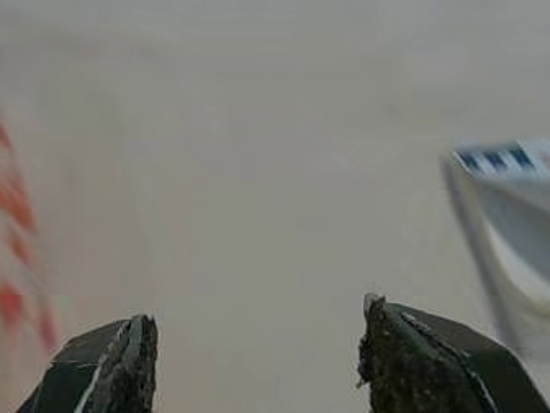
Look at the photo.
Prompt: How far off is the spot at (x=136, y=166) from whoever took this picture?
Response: The camera is 44.8 cm from the spot at (x=136, y=166).

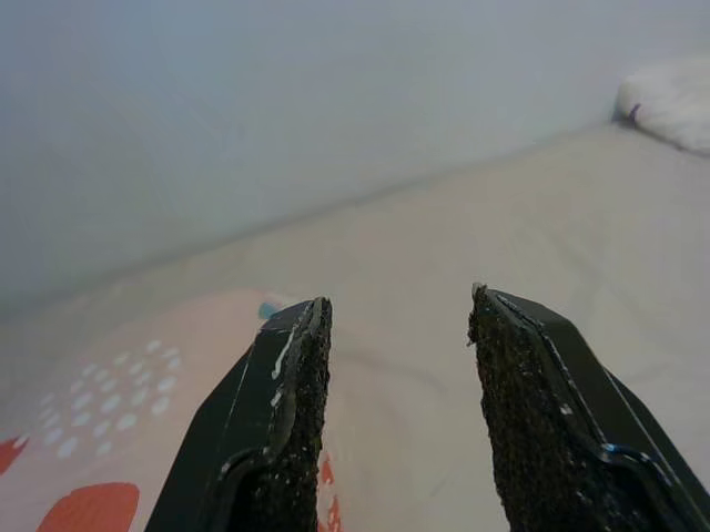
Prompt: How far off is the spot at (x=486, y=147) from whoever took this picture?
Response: The camera is 86.5 cm from the spot at (x=486, y=147).

